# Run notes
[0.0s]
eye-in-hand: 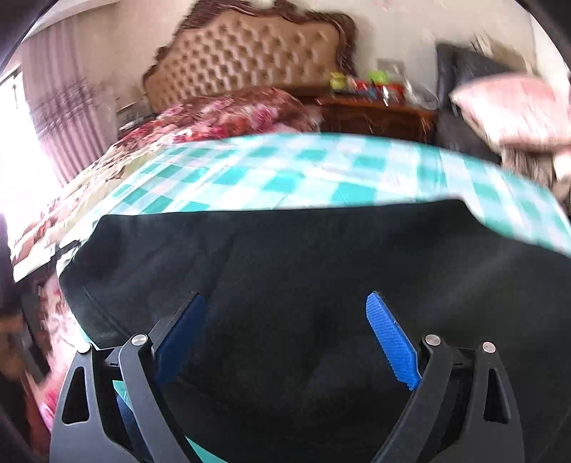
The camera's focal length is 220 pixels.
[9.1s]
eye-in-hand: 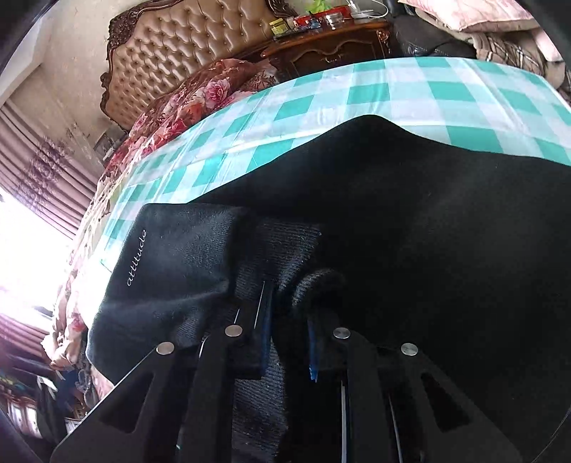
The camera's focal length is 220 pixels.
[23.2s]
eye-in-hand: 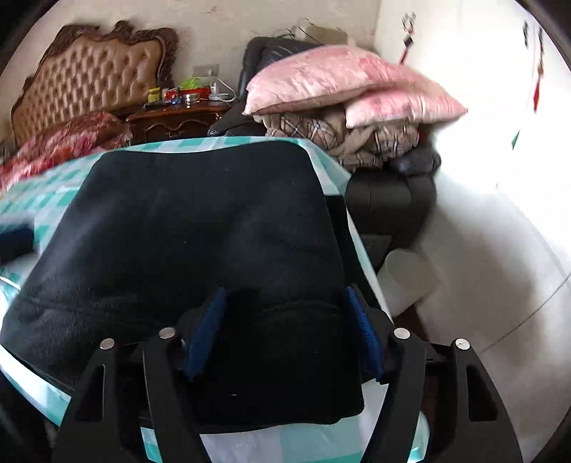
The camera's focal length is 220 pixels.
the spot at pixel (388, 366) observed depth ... 0.06 metres
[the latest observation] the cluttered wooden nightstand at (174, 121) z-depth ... 0.89 metres
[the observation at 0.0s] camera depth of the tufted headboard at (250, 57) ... 1.14 metres
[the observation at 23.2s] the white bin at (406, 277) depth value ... 0.79 metres
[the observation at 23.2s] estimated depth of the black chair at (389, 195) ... 0.70 metres
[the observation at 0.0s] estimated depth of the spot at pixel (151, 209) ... 0.36 metres
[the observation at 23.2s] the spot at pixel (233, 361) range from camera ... 0.09 metres
